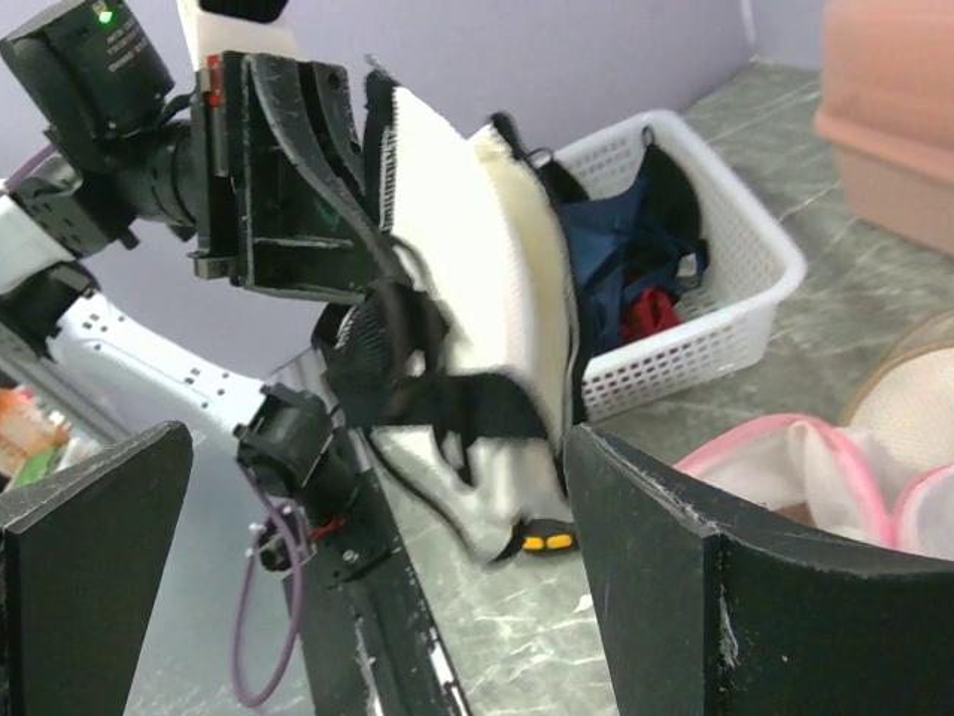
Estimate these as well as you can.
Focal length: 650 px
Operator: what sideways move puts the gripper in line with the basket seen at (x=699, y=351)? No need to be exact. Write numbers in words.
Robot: Right: twenty-four centimetres.
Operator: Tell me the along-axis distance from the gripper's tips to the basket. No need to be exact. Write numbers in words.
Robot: Twenty-five centimetres.
